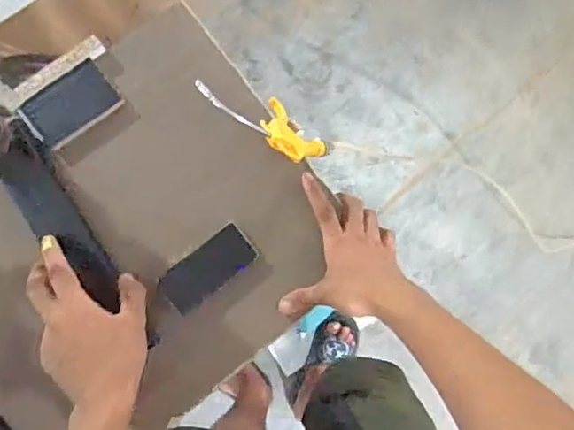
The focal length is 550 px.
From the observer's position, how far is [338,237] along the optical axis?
608 millimetres

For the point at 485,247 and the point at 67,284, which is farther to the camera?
the point at 485,247

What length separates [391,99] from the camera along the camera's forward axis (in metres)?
1.48

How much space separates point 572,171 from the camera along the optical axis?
1.65 m

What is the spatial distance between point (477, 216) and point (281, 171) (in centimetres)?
102.7

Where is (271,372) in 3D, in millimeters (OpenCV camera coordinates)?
(-41, 419, 1467)

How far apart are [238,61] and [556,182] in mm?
1004

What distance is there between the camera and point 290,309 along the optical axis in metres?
0.62

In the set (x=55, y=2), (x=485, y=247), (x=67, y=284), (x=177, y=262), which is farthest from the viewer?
(x=485, y=247)

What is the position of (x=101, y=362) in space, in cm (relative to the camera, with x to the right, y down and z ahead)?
(-17.7, 14.0, 52.7)

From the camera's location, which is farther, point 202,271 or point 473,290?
point 473,290

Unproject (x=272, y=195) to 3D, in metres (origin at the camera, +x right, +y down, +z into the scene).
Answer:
(-0.017, -0.022, 0.634)

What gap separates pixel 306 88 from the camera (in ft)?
4.63

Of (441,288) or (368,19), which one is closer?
(368,19)

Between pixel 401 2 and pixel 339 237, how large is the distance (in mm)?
998

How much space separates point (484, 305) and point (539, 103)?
602mm

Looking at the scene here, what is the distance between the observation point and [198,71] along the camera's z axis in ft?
2.05

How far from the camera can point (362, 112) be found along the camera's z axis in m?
1.47

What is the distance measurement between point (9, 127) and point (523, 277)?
136.0 centimetres

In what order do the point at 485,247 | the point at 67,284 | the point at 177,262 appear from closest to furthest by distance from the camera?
the point at 67,284 → the point at 177,262 → the point at 485,247

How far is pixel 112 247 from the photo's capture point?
0.60 m

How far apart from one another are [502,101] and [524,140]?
6.13 inches

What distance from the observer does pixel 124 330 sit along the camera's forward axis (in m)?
0.54
